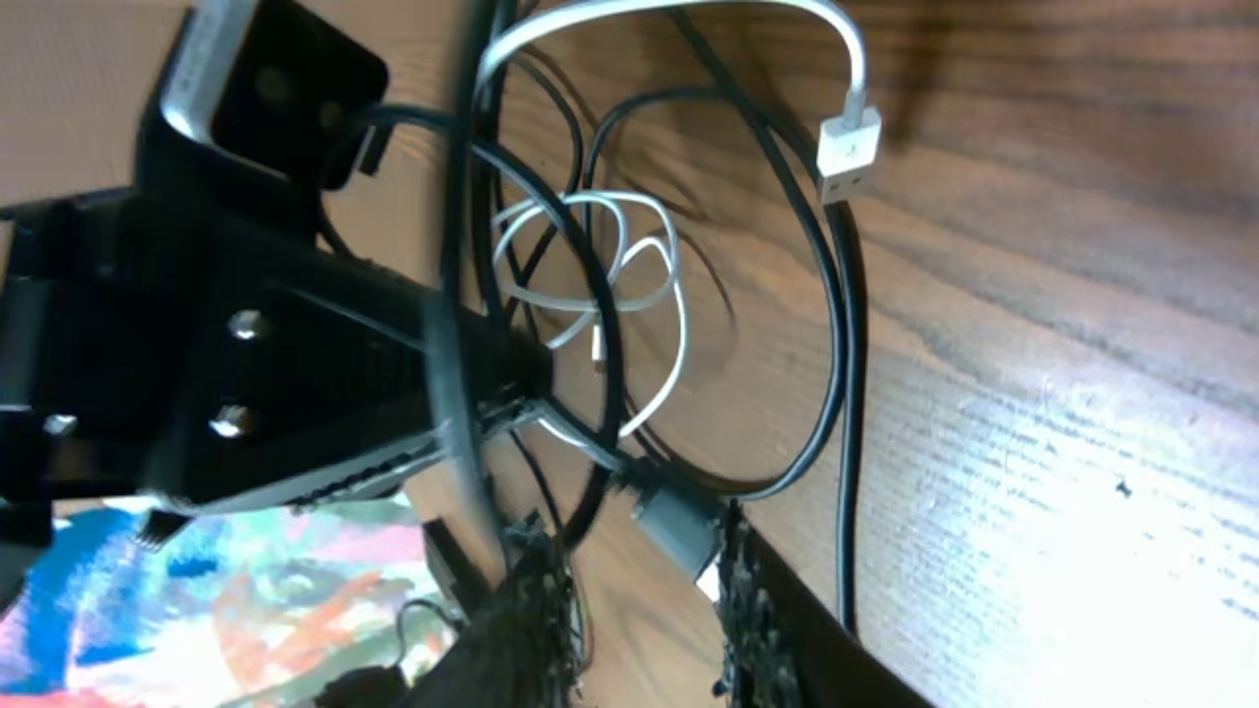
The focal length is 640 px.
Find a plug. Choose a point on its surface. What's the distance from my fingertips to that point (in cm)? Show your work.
Where the fingertips would meet: at (622, 585), depth ~ 9.5 cm
Plug: at (850, 136), depth ~ 17.2 cm
Forward = object depth - fingertip depth = 17.2 - 9.5 = 7.7 cm
Right of the fingertips ~ 6.2 cm
Down from the fingertips ~ -9.3 cm
Total distance = sqrt(forward**2 + right**2 + down**2) = sqrt(7.7**2 + 6.2**2 + (-9.3)**2) = 13.6 cm
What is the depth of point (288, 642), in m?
1.034
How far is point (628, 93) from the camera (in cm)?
26.0
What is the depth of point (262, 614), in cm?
100.6
